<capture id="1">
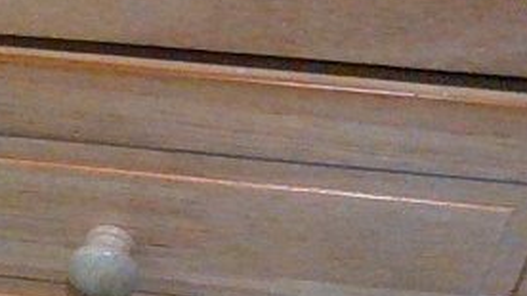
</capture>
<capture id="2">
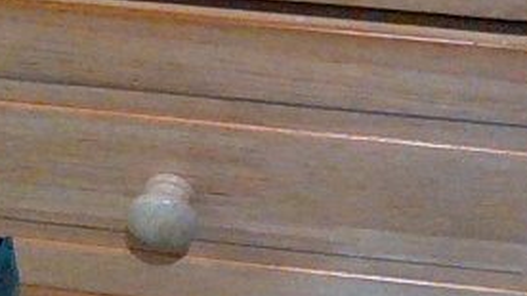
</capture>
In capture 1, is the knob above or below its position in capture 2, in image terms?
Below.
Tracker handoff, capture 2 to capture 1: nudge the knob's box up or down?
Down.
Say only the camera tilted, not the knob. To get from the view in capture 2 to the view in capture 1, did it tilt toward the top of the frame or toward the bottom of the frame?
Toward the top of the frame.
